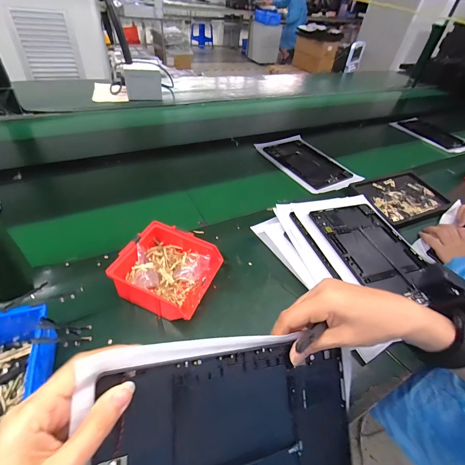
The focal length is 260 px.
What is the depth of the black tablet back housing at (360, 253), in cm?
50.9
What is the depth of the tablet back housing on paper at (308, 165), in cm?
80.4
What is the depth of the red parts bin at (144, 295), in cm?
41.9
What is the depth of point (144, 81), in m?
0.968
